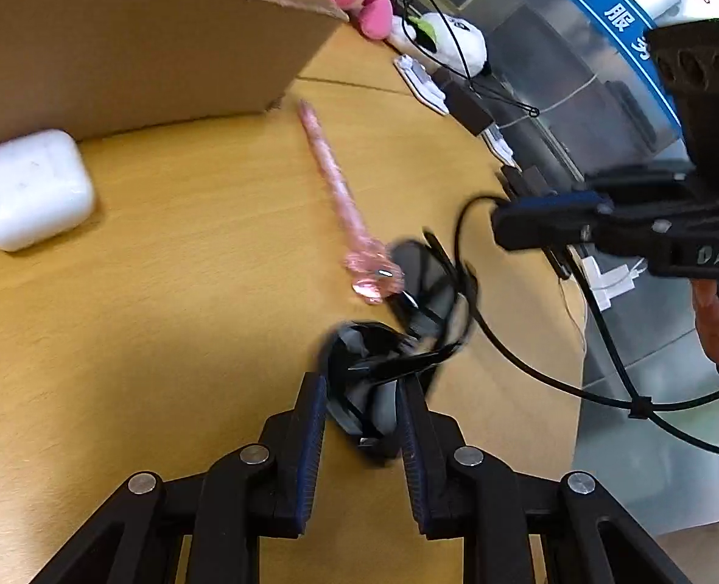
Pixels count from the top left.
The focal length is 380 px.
Q: Is the pink pen @ 334,182 less than 15 in out from the lens?
A: yes
Q: Is the surface at 423,141 less than 30 in out from the lens?
A: yes
Q: Is the surface at 129,301 less than 3 in out from the lens?
A: no
Q: Is the surface at 485,266 less than 8 in out from the lens?
A: no
Q: Is the surface at 172,497 less than 1 in out from the lens?
A: no
Q: Is the surface at 641,72 less than 42 in out from the lens?
A: yes
